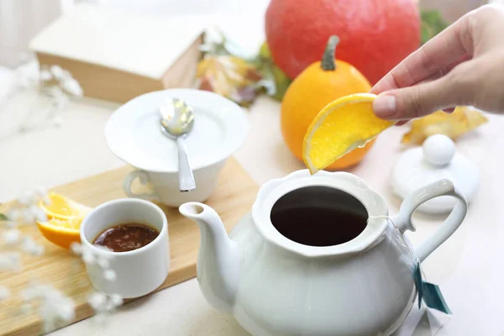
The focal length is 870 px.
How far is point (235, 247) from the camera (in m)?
0.663
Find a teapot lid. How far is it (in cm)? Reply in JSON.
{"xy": [434, 170], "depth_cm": 82.9}
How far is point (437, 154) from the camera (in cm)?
82.1
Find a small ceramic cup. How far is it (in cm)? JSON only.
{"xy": [171, 185], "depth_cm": 79.5}
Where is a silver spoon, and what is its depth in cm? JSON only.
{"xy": [178, 132], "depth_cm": 83.0}
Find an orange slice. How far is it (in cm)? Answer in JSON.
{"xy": [341, 130], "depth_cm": 68.1}
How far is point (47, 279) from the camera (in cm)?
75.6
